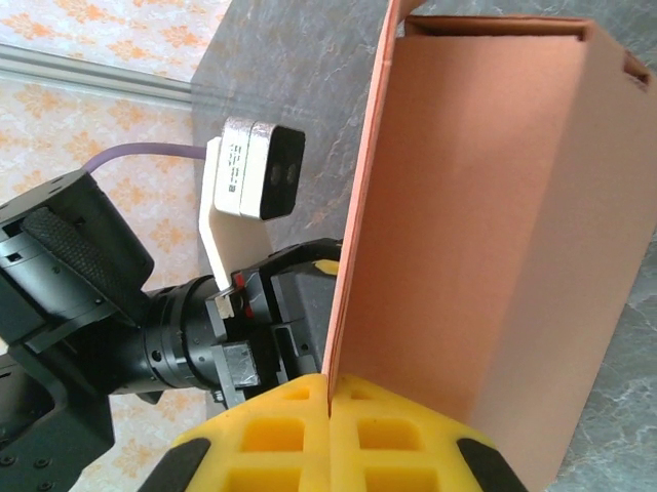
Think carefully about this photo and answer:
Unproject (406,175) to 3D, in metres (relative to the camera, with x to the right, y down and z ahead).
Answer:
(0.016, -0.015, 0.090)

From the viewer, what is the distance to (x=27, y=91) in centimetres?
61.5

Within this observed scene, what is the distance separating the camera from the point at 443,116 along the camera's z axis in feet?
0.282

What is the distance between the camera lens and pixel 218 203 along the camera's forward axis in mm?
169

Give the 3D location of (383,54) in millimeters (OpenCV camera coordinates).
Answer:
(9, -35, 74)

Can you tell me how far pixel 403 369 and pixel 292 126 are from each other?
30.4 cm

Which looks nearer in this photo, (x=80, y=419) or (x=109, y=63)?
(x=80, y=419)

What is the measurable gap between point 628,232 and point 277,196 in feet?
0.427

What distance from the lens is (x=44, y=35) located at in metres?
0.573

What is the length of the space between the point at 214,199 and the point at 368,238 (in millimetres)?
98

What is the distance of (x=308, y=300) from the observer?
157mm

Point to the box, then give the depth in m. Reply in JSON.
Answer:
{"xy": [482, 226], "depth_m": 0.089}

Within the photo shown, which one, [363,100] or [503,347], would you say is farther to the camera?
[363,100]

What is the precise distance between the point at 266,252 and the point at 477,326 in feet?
0.408

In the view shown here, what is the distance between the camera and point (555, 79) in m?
0.080

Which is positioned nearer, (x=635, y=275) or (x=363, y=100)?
(x=635, y=275)

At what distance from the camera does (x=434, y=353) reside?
0.318 feet

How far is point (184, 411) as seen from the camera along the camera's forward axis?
2.228 ft
